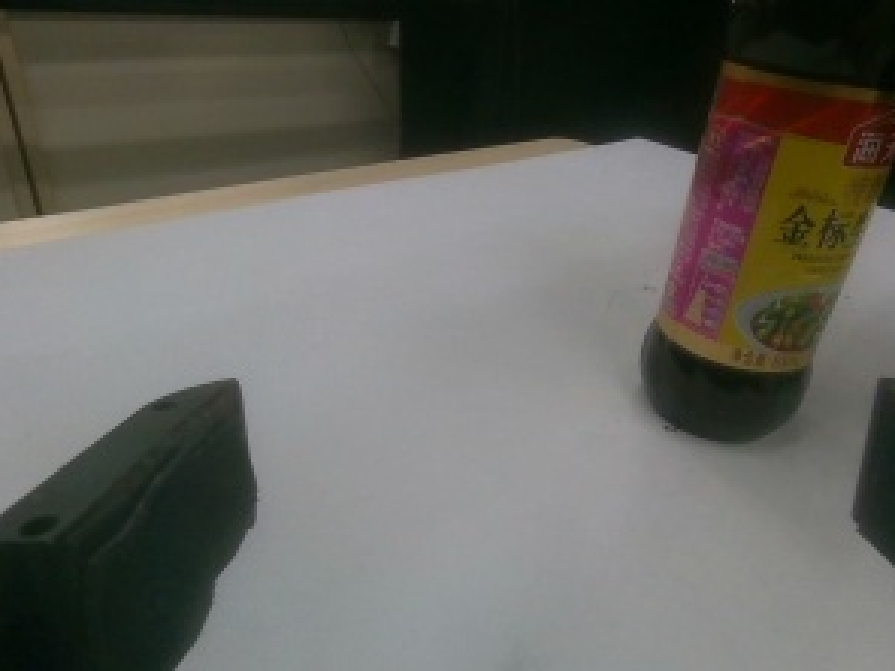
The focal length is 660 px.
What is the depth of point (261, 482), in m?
0.216
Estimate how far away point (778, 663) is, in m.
0.176
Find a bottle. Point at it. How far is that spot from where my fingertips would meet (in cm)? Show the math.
Where the fingertips would meet: pixel (542, 406), depth ≈ 11.4 cm
Bottle: pixel (805, 128), depth ≈ 19.8 cm
Forward = object depth - fingertip depth = 19.8 - 11.4 = 8.4 cm
Right of the fingertips ≈ 8.7 cm
Down from the fingertips ≈ -7.9 cm
Straight-line distance = √(forward² + right² + down²) = √(8.4² + 8.7² + (-7.9)²) = 14.4 cm
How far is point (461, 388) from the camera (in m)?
0.273
